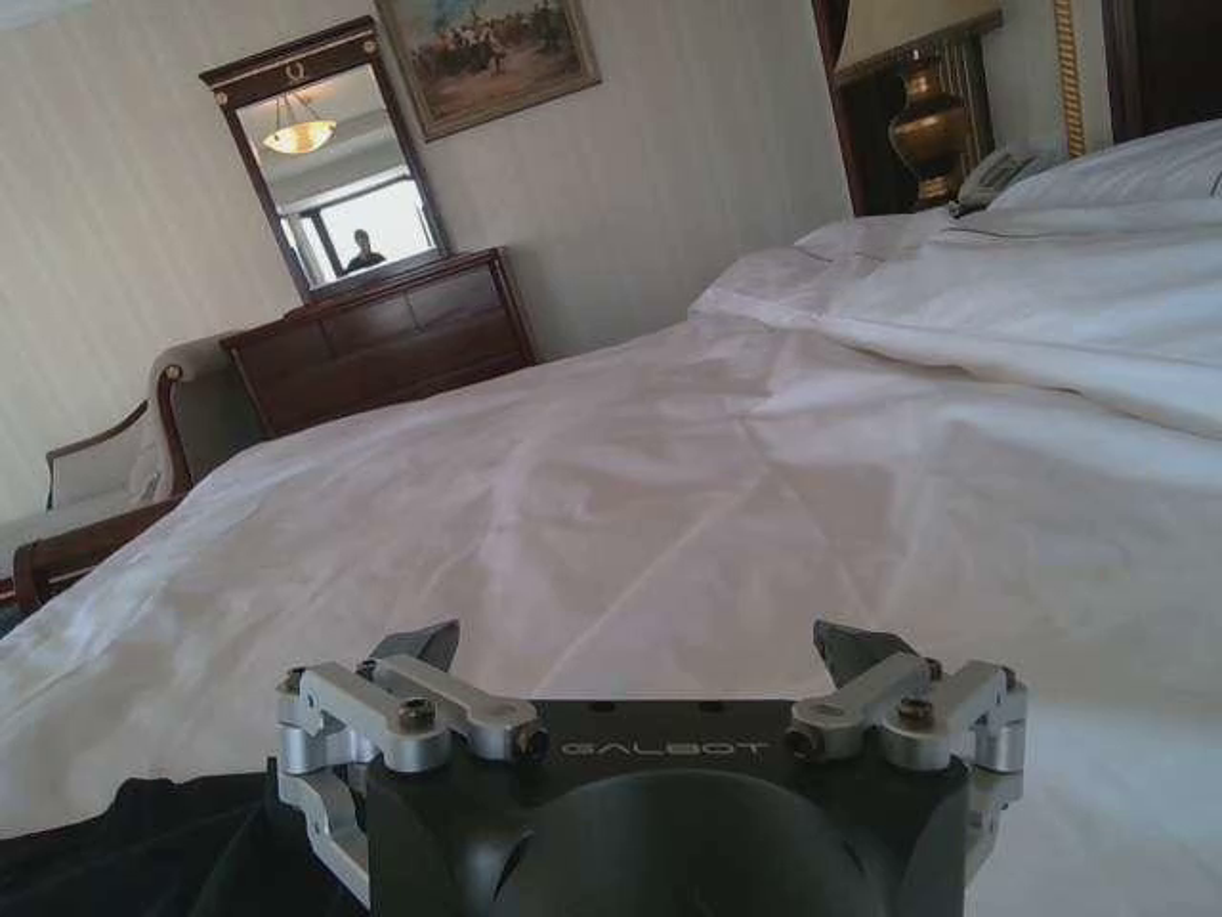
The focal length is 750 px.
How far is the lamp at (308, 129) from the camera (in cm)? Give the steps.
True span: about 23.1 cm
Edge pixels: (277, 119), (331, 137)
Span in the image = sqrt((331 - 277)^2 + (137 - 119)^2) = 57 px
Depth = focal length * true span / span in the image = 750 * 23.1 / 57 = 303.9 cm
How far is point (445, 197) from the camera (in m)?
3.27
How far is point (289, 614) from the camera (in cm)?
64.4
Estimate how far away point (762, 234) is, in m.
3.38
